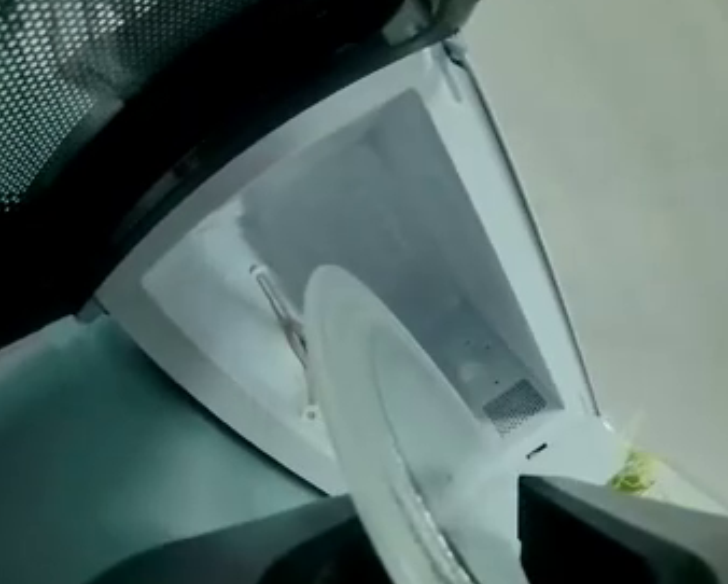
> What's the z-distance of pixel (x=446, y=300) from the camera? Measure in m. Answer in JSON.
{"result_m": 0.478}
> Could you estimate how far pixel (x=388, y=179) is from the camera? Measure in m. Answer in JSON.
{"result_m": 0.412}
> Find the real distance, not the image one, between pixel (x=548, y=395) and pixel (x=380, y=218). Measure in m. Answer in JSON.
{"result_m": 0.300}
